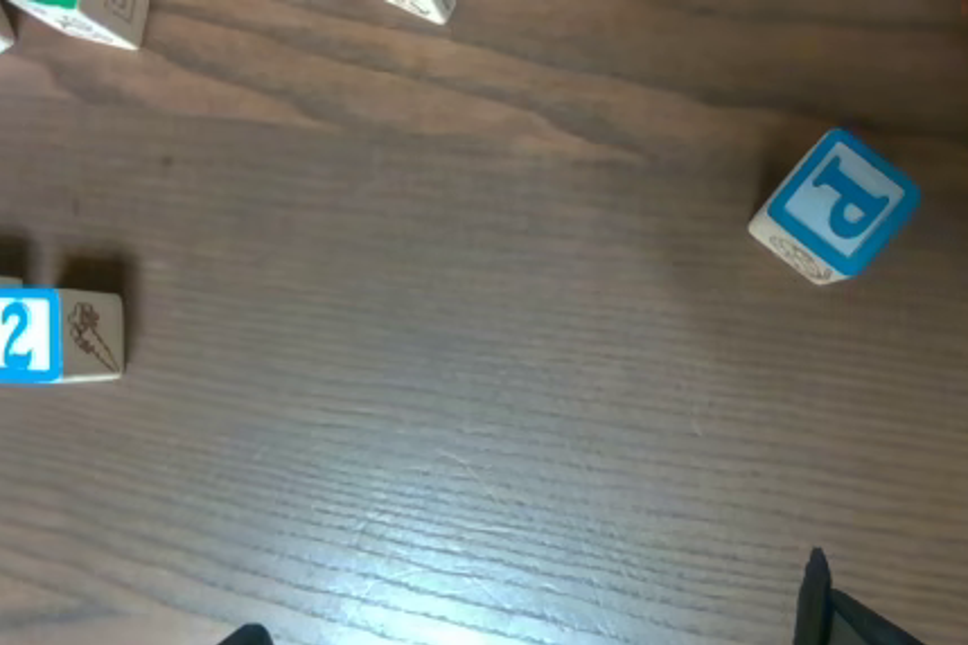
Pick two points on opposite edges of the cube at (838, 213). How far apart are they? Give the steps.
Physical span ~ 3.2 cm
Edge pixels: (790, 173), (882, 250)
Span in the image = sqrt((882 - 790)**2 + (250 - 173)**2) = 120 px
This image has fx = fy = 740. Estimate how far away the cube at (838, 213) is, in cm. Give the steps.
Distance from the camera = focal length * physical span / span in the image = 740 * 3.2 / 120 = 19.7 cm
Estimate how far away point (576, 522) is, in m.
0.242
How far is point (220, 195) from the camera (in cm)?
25.0
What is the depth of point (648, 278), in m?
0.233
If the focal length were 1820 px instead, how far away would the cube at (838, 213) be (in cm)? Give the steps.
Distance from the camera = focal length * physical span / span in the image = 1820 * 3.2 / 120 = 48.5 cm
